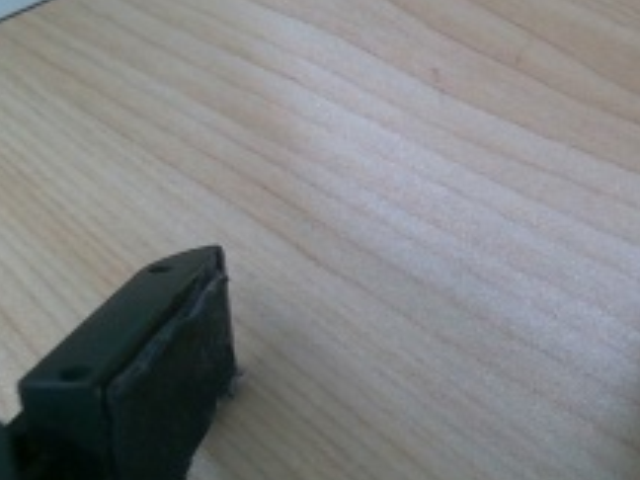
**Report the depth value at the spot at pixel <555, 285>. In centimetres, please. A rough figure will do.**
That's 11 cm.

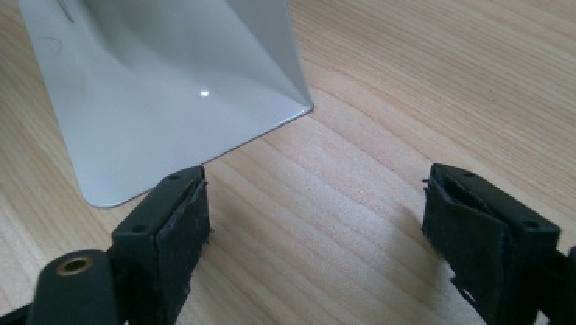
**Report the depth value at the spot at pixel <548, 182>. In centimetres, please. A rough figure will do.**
That's 11 cm.

